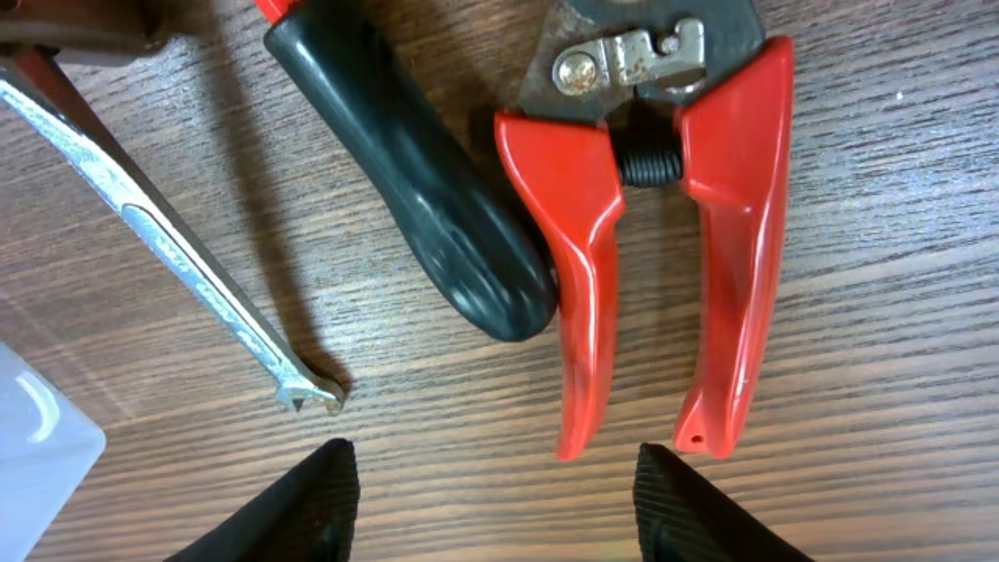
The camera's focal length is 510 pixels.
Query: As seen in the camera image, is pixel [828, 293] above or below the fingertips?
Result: Above.
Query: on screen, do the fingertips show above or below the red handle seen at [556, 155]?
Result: Below.
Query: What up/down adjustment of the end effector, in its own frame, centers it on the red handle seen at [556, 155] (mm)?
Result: 53 mm up.
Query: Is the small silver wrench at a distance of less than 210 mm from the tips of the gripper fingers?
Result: Yes.
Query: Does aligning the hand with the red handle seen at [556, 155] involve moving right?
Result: Yes.
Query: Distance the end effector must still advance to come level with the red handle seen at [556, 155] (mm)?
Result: 22 mm.
